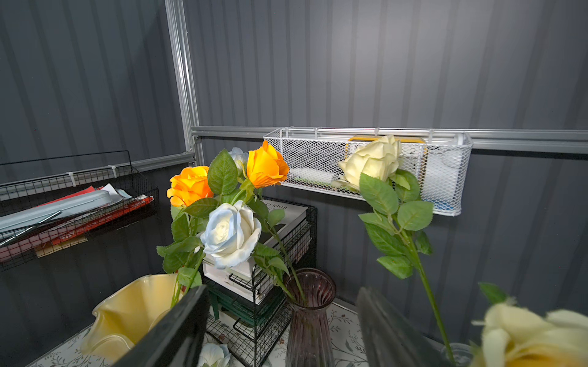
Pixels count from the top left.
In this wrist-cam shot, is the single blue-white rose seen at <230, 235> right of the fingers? no
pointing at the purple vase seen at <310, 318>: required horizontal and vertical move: 4.0 cm right, 25.7 cm down
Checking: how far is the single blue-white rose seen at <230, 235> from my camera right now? roughly 25.4 cm
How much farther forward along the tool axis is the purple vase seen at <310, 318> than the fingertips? roughly 14.7 cm
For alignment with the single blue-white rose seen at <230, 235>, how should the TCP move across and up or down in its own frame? 6.9 cm left, 8.3 cm down
